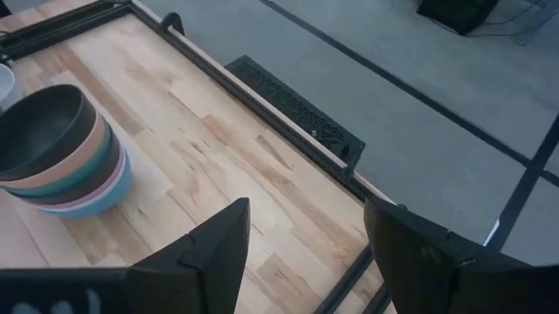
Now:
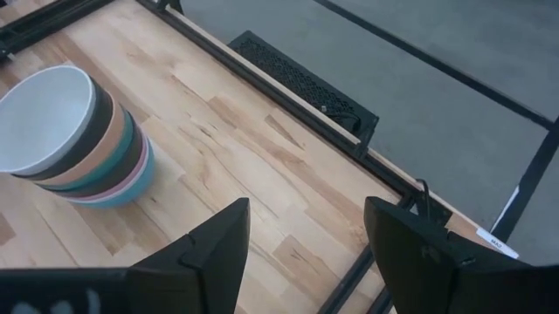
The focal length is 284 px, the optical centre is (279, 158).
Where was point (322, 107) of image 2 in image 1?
[312, 132]
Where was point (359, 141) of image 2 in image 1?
[346, 165]
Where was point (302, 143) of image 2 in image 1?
[291, 164]
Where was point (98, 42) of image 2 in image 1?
[99, 55]
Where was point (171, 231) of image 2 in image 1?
[155, 243]
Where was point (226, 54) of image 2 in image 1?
[223, 75]
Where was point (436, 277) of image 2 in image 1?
on the gripper
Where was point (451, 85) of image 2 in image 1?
[436, 119]
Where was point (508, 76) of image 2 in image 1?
[489, 114]
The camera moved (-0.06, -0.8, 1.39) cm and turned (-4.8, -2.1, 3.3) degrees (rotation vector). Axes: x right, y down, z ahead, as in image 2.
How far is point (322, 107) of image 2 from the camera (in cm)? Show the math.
In image 1: (312, 132)
Lens distortion: small
Corrected for the turn = (312, 132) rotated by (4.8, 2.1, -3.3) degrees = (321, 105)
Shift in y = 105 − 107 = -2 px, too small to triangulate
Depth by eye ≈ 90.5 cm
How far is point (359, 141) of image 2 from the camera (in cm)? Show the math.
In image 1: (346, 165)
Lens distortion: small
Corrected for the turn = (346, 165) rotated by (4.8, 2.1, -3.3) degrees = (357, 137)
Shift in y = 137 − 141 = -4 px, too small to triangulate
Depth by eye ≈ 53.1 cm
